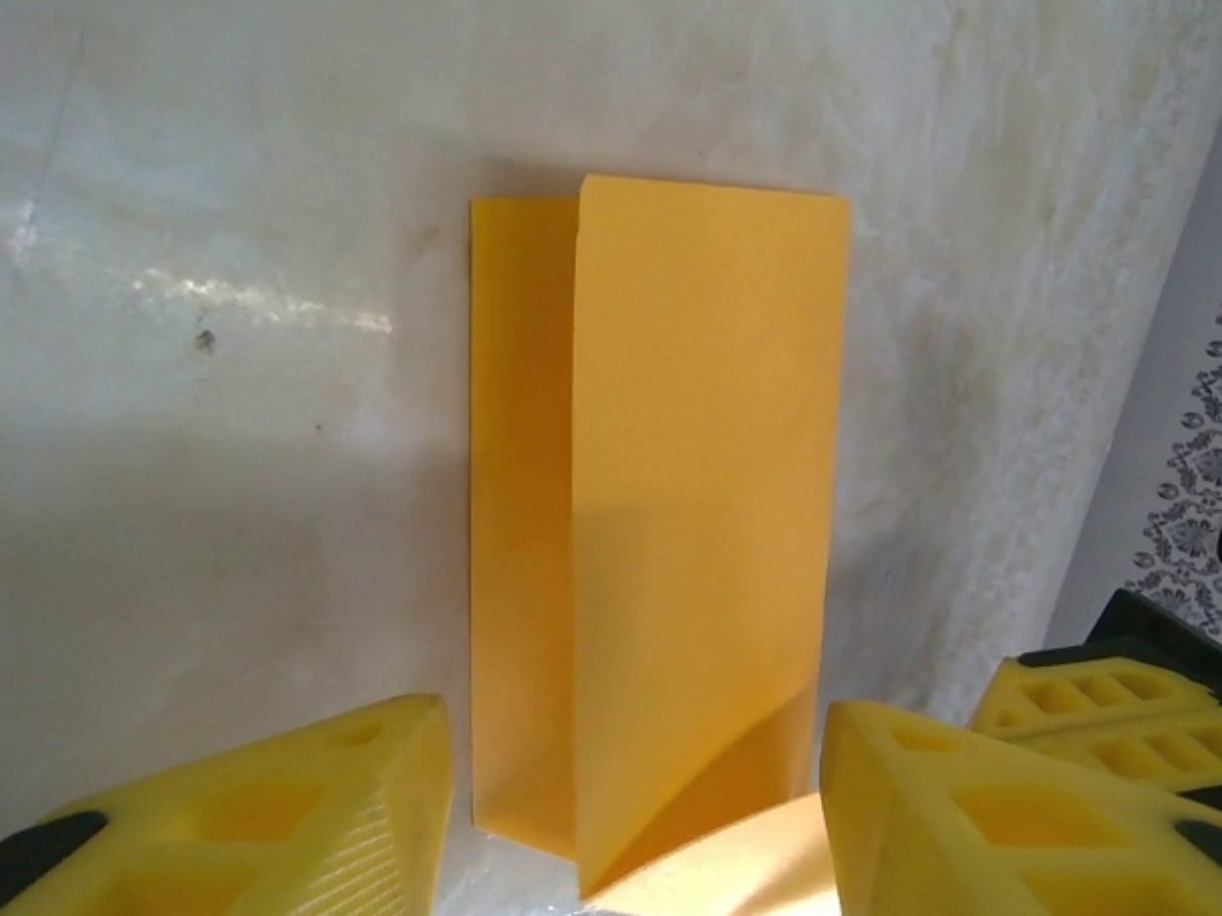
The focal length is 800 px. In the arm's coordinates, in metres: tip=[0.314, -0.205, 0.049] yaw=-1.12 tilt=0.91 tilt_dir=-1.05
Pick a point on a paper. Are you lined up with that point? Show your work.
Paper: pixel (655, 355)
Spot straight below the gripper: (463, 636)
Error right in the image ≈ 0.026 m
Error up in the image ≈ 0.037 m
Image right, in the arm's axes = (cos(yaw), sin(yaw)) = (cos(-1.12), sin(-1.12)) = (0.436, -0.900)
Image up, in the arm's axes = (-sin(yaw), cos(yaw)) = (0.900, 0.436)
Move = error right × image right + error up × image up = 0.026 × (0.436, -0.900) + 0.037 × (0.900, 0.436) = (0.045, -0.007) m
Target = tip + move = (0.314, -0.205) + (0.045, -0.007) = (0.359, -0.212) m
Distance to move = √(0.045² + (-0.007)²) = 0.046 m
Lined up (within 0.02 m)? 0.046 ≥ 0.02, so no
